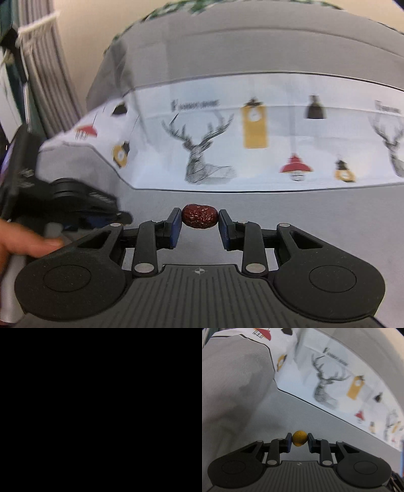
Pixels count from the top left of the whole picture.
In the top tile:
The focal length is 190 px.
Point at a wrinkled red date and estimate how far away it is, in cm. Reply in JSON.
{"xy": [199, 216], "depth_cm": 13.0}
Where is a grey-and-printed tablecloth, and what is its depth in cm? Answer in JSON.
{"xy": [252, 202], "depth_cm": 38.3}
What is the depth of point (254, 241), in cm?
7.7
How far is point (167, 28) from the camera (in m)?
0.434
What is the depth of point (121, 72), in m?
0.523
